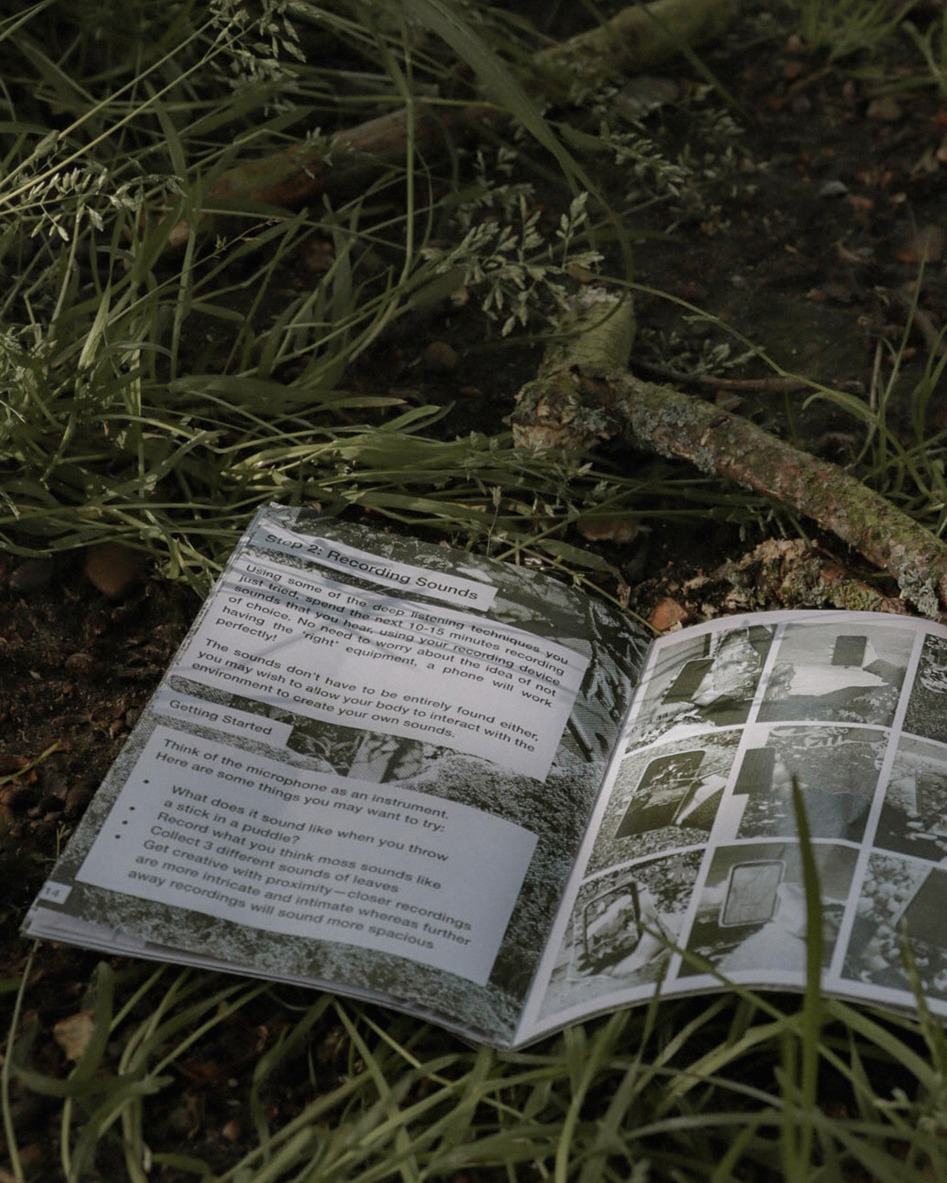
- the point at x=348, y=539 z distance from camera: 62.8 cm.
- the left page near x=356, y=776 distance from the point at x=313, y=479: 14.3 cm.
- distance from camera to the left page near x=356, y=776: 55.6 cm.
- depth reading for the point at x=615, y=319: 69.9 cm.
